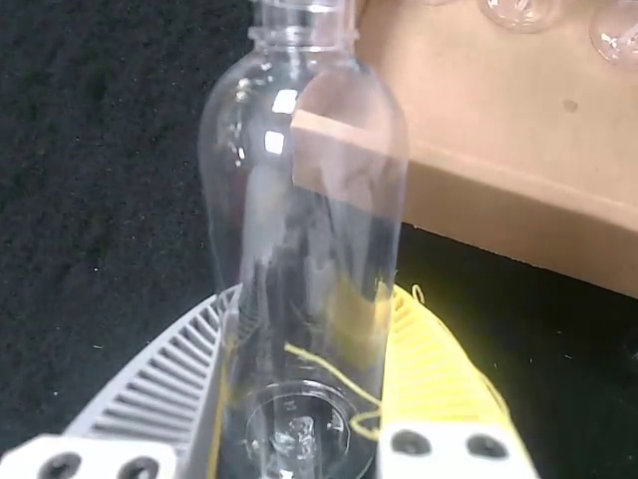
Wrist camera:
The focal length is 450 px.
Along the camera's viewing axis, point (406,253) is 178 mm out.
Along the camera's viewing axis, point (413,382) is 92 mm out.
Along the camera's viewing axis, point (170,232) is 184 mm out.
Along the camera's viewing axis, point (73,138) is 199 mm out.
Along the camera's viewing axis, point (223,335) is 109 mm out.
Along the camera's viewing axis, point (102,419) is 80 mm out.
